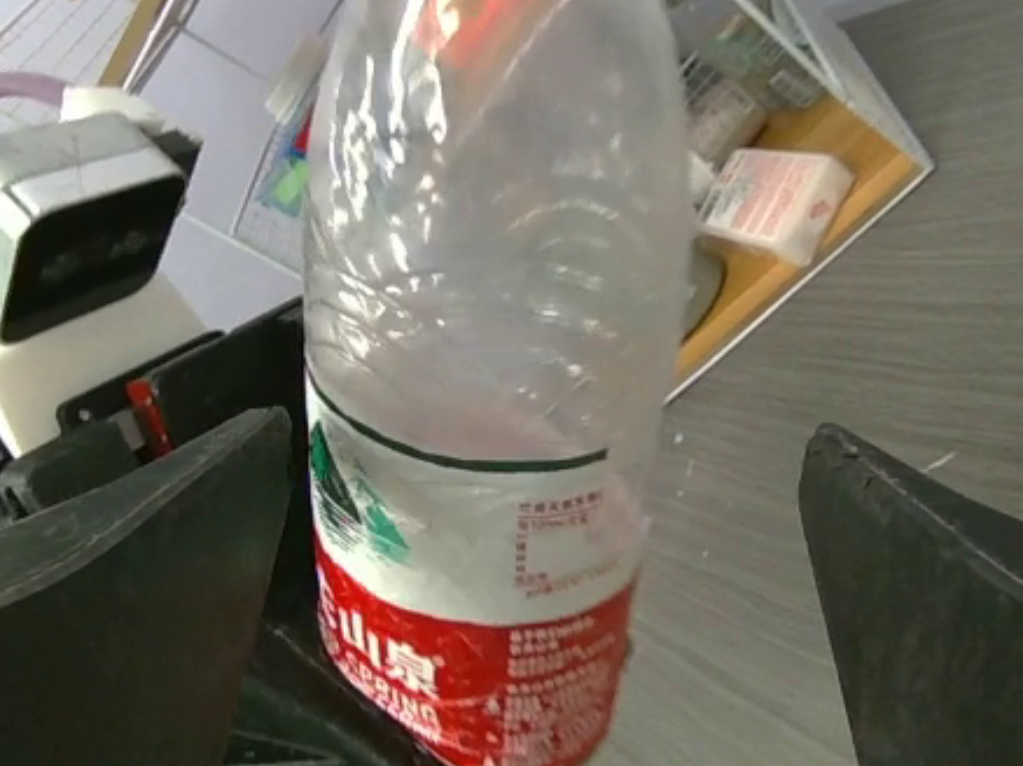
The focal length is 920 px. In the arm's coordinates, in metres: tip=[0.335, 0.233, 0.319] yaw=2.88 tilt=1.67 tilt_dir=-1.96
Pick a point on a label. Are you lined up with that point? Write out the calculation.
Label: pixel (477, 580)
Where the gripper would land if lowered vertically: (539, 438)
Error right in the image ≈ -0.020 m
Error up in the image ≈ -0.015 m
Image right, in the arm's axes = (cos(yaw), sin(yaw)) = (cos(2.88), sin(2.88)) = (-0.966, 0.259)
Image up, in the arm's axes = (-sin(yaw), cos(yaw)) = (-0.259, -0.966)
Move = error right × image right + error up × image up = -0.020 × (-0.966, 0.259) + (-0.015) × (-0.259, -0.966) = (0.023, 0.009) m
Target = tip + move = (0.335, 0.233) + (0.023, 0.009) = (0.358, 0.242) m
Length of the move = √(0.023² + 0.009²) = 0.025 m
Lined up (within 0.02 m)? 0.025 ≥ 0.02, so no
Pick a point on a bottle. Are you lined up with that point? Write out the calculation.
Bottle: pixel (498, 218)
Where the gripper would land if lowered vertically: (539, 438)
Error right in the image ≈ 0.030 m (as if seen from straight overhead; perspective puts the point's pixel left of the landing spot)
Error up in the image ≈ 0.001 m
Image right, in the arm's axes = (cos(yaw), sin(yaw)) = (cos(2.88), sin(2.88)) = (-0.966, 0.259)
Image up, in the arm's axes = (-sin(yaw), cos(yaw)) = (-0.259, -0.966)
Move = error right × image right + error up × image up = 0.030 × (-0.966, 0.259) + 0.001 × (-0.259, -0.966) = (-0.029, 0.007) m
Target = tip + move = (0.335, 0.233) + (-0.029, 0.007) = (0.306, 0.240) m
Length of the move = √((-0.029)² + 0.007²) = 0.030 m
Lined up (within 0.02 m)? 0.030 ≥ 0.02, so no
